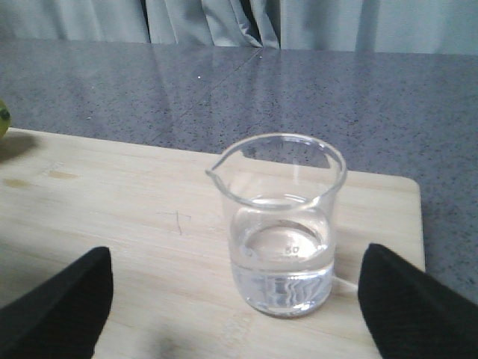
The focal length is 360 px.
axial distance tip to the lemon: 17.3cm
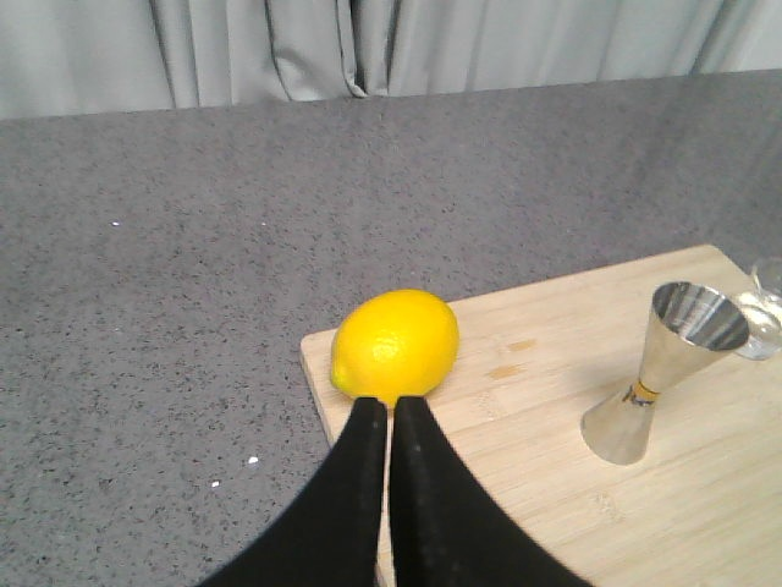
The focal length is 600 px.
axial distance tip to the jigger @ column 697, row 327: 19.0cm
